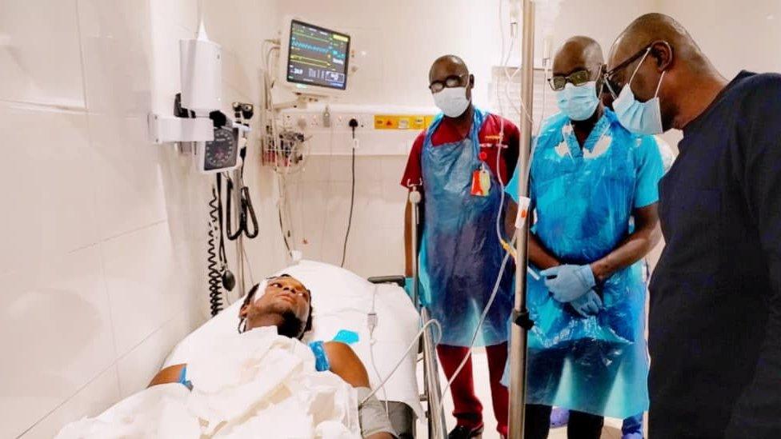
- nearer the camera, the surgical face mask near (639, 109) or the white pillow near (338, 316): The surgical face mask
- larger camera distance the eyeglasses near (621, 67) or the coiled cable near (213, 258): The coiled cable
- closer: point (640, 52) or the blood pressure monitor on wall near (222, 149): Point (640, 52)
